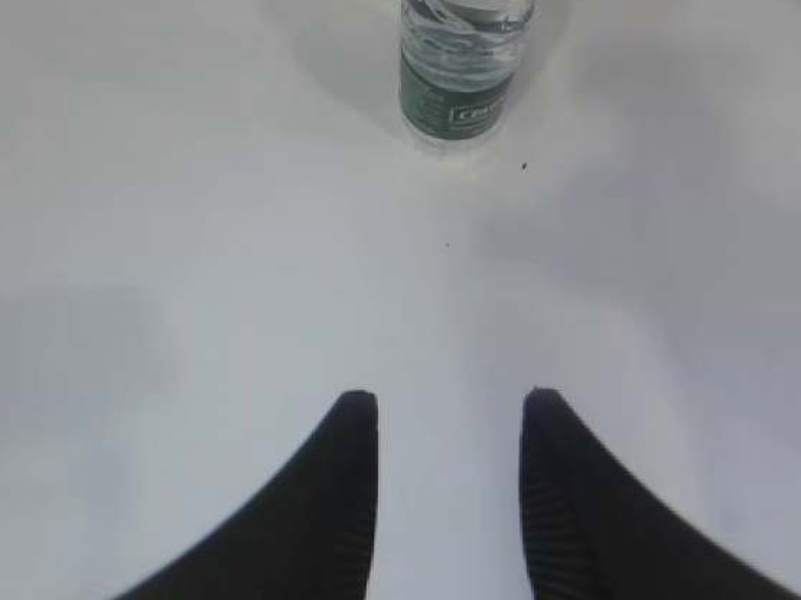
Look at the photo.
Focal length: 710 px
The straight-line distance between the gripper tips and the bottle is 22.7 cm.
